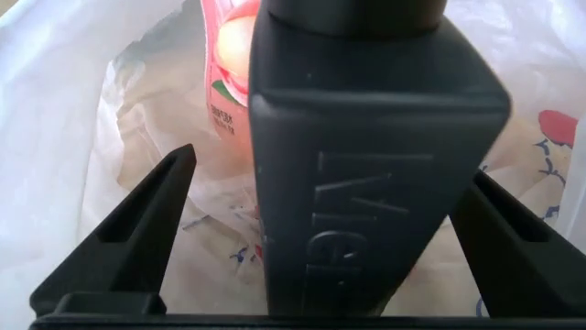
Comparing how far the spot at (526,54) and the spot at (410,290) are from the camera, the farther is the spot at (526,54).
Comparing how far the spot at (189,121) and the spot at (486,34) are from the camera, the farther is the spot at (189,121).
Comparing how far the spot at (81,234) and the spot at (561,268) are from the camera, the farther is the spot at (81,234).
